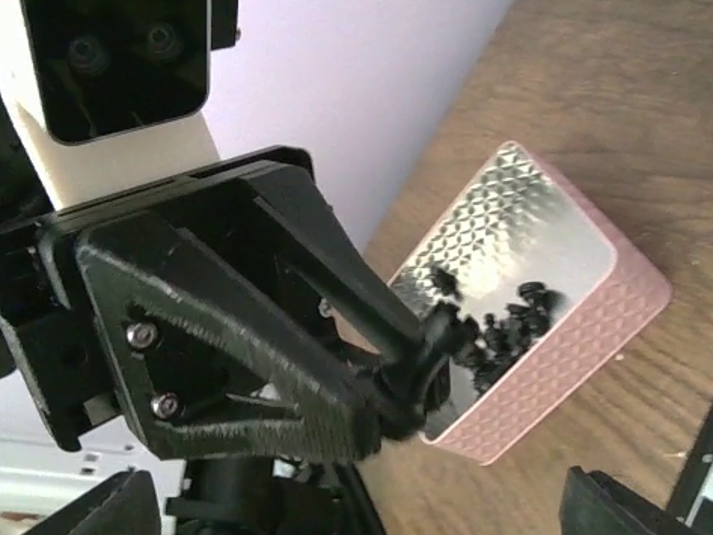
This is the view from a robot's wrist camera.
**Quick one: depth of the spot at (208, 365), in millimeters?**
154 mm

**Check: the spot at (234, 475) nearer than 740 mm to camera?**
Yes

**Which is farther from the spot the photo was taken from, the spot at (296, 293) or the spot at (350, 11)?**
The spot at (350, 11)

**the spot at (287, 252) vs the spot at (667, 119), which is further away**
The spot at (667, 119)

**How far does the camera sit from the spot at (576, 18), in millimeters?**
527 mm

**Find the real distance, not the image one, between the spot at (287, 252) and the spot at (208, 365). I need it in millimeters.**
37 mm

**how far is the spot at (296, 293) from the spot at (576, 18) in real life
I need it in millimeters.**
476 mm

